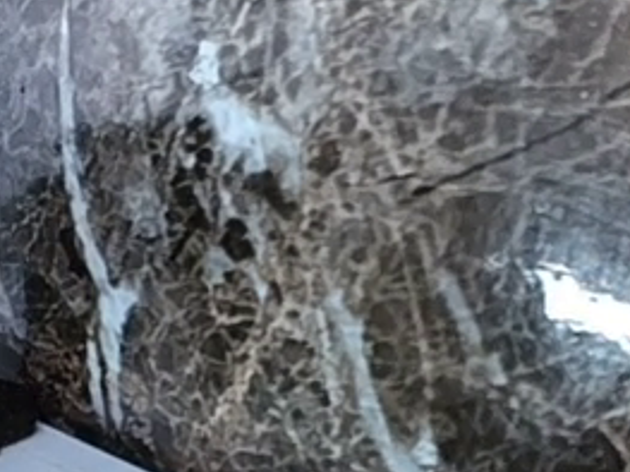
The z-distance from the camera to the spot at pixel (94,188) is 12.4 cm.
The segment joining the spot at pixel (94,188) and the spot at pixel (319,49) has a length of 5.0 cm.
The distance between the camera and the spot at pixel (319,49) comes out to 9.0 cm.
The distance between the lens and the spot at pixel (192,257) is 11.3 cm.
